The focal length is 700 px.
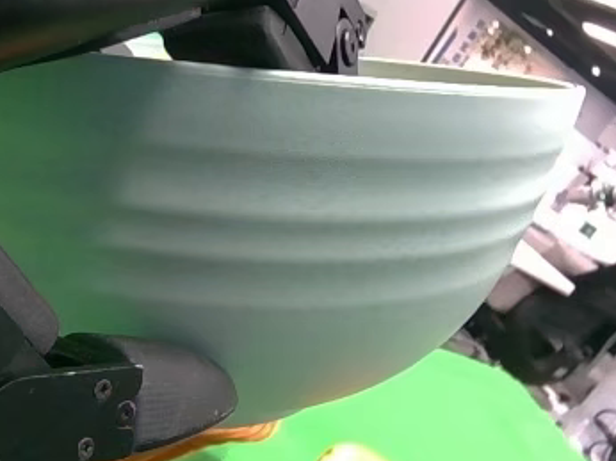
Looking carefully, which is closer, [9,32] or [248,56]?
[9,32]

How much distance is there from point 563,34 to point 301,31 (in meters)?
6.303

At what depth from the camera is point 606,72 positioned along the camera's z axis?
578.5cm

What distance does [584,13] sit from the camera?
5.705 m

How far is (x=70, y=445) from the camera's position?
0.079 m

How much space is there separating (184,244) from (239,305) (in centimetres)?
1.3

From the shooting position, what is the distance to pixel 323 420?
0.519m

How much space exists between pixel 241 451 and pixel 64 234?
0.364 m

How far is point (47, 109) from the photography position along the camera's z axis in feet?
0.276

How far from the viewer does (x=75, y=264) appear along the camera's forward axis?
3.72 inches

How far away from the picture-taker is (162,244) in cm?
9.2

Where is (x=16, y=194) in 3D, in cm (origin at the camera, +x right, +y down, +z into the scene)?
(-3.9, -0.5, 9.1)

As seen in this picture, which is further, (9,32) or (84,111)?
(84,111)

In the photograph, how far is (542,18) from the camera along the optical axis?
5.826 m

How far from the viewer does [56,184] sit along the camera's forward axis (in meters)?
0.089

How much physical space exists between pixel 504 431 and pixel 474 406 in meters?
0.036

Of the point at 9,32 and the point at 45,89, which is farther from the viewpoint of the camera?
the point at 45,89

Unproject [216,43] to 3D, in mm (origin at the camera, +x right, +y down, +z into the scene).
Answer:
(-13, -27, 99)

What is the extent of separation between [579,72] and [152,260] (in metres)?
6.338

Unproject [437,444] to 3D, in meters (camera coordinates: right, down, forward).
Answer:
(0.105, 0.176, 0.595)

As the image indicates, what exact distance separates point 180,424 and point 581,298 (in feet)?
6.551
